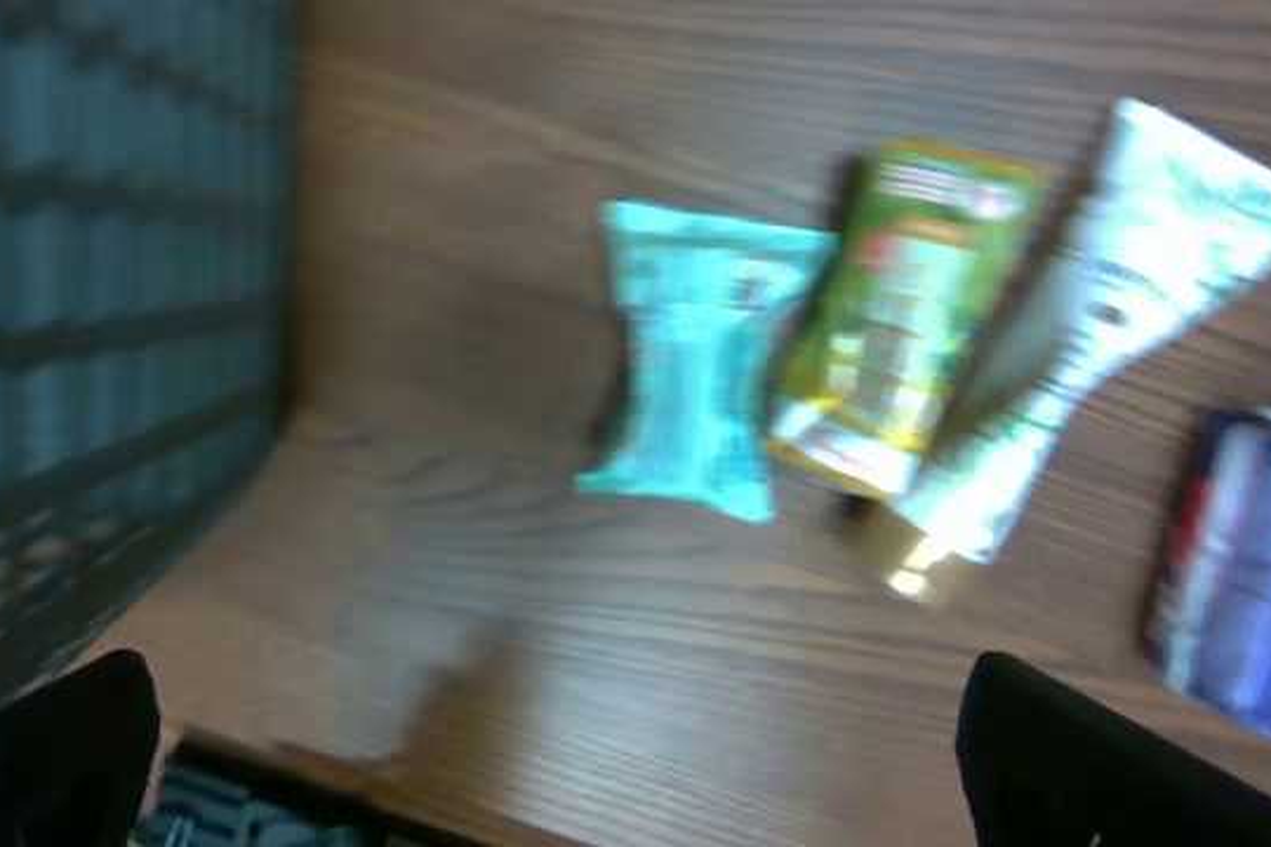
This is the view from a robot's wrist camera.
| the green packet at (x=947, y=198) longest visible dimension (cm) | 13.0 |
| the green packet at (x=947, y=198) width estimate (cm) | 5.5 |
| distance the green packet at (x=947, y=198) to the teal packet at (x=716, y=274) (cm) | 8.7 |
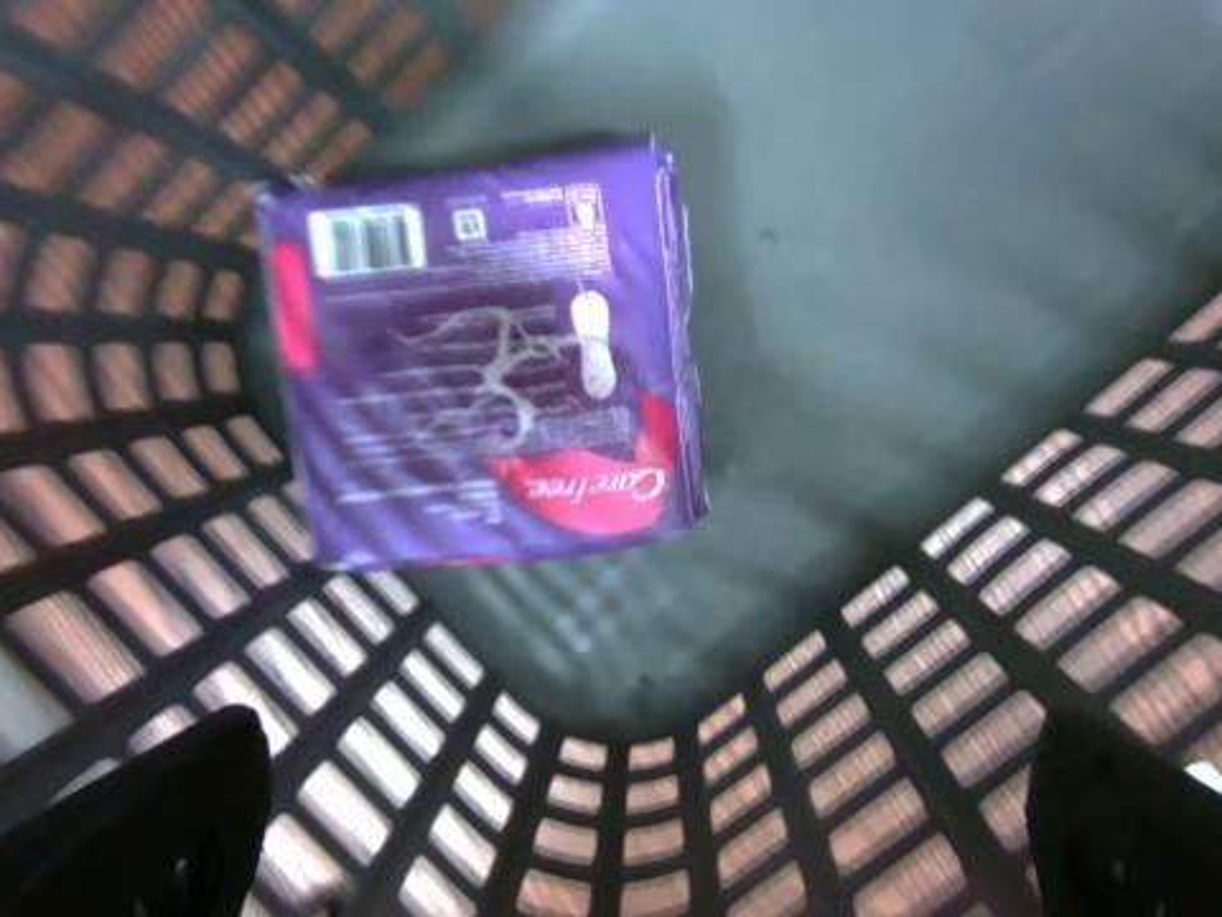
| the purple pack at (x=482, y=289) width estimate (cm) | 12.2 |
